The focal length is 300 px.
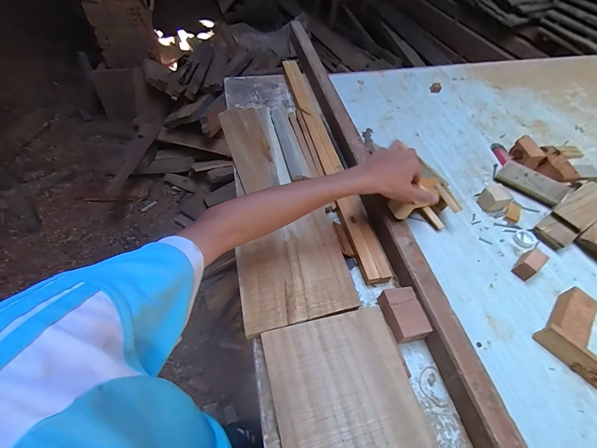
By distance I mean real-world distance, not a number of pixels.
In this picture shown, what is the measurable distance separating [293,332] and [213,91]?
132.2cm

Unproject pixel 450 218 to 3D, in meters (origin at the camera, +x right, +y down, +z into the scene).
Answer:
(0.275, -0.010, 0.547)

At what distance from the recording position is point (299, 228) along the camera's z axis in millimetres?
503

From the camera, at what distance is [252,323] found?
0.399 meters

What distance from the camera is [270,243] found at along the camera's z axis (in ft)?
1.553

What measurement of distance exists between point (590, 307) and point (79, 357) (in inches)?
23.30

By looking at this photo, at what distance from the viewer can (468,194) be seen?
1.934ft

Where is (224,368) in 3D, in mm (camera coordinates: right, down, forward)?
(-264, 514, 1071)

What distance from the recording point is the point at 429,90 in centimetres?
81.2

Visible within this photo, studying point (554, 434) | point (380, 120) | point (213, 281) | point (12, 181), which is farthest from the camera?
point (12, 181)

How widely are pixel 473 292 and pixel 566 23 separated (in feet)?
5.766

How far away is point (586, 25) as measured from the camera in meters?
1.368

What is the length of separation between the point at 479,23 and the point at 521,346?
2019 millimetres

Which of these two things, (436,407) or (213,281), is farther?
(213,281)

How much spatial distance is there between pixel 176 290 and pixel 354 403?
244 mm

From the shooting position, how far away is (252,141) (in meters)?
0.655

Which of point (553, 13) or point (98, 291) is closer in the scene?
point (98, 291)

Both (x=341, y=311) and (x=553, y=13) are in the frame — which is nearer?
(x=341, y=311)

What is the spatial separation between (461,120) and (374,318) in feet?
1.892

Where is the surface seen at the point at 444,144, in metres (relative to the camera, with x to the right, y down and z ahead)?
(0.327, -0.179, 0.678)

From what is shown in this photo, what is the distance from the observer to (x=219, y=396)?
1.029 m

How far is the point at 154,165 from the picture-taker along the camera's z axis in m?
1.577

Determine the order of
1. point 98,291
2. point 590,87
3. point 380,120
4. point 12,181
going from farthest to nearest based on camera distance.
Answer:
point 12,181, point 590,87, point 380,120, point 98,291
